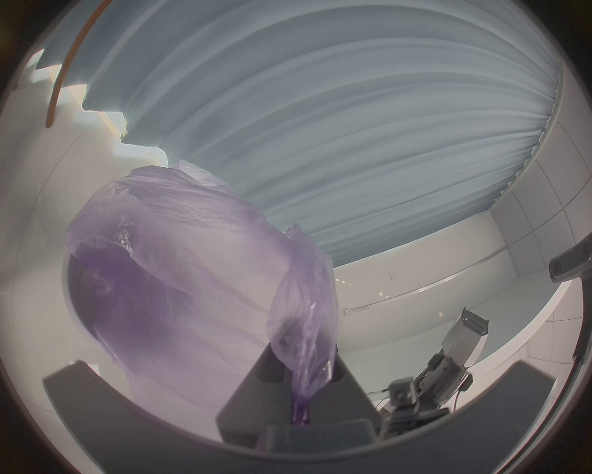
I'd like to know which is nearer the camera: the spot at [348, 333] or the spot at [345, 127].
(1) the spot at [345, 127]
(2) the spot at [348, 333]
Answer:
(1)
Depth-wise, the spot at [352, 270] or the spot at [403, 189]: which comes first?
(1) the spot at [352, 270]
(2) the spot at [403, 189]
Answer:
(2)
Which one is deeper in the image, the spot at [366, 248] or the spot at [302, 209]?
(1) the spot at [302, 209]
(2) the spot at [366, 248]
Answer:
(2)
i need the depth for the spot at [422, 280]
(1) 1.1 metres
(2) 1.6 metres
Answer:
(2)
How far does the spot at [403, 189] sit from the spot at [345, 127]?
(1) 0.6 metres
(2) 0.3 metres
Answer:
(1)
